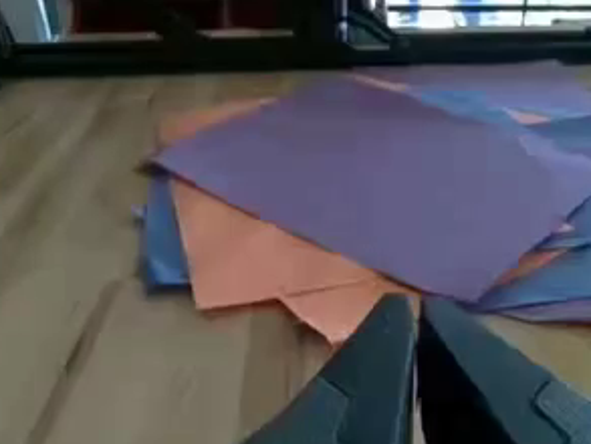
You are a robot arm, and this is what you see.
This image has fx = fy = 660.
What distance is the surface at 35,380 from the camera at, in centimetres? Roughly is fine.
Around 32 cm.
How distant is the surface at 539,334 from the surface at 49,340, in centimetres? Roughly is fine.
~25 cm
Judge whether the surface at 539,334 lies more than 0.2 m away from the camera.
yes
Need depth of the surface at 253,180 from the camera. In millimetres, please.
Roughly 490 mm from the viewpoint.
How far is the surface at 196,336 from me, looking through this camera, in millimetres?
It's roughly 344 mm from the lens.
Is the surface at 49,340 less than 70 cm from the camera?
yes
